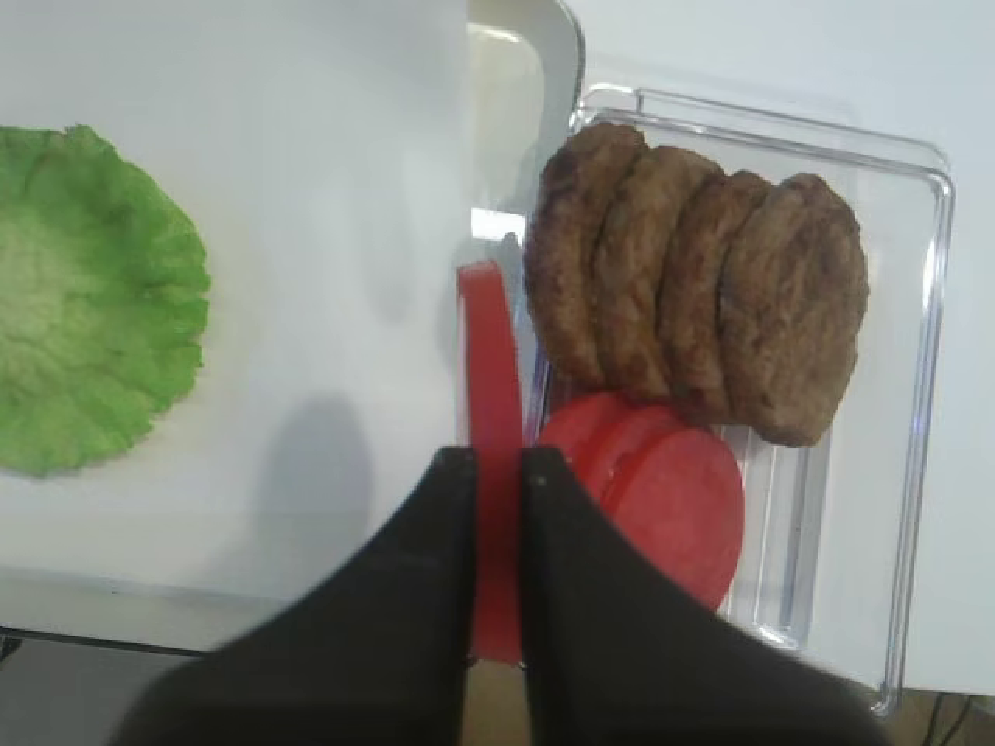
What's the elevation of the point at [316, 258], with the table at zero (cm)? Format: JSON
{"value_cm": 0.0}
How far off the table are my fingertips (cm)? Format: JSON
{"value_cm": 16.7}
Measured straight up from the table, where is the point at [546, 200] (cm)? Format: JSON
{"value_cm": 7.0}
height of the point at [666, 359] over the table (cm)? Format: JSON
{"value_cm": 5.3}
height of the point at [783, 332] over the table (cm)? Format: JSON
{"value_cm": 5.4}
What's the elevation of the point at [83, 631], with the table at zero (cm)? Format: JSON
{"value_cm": 1.5}
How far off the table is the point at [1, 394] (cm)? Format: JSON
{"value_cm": 1.5}
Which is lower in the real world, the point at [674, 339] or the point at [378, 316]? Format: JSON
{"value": "point at [378, 316]"}
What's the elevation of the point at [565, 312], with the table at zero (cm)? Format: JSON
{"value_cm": 6.9}
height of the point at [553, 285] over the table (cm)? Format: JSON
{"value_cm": 7.2}
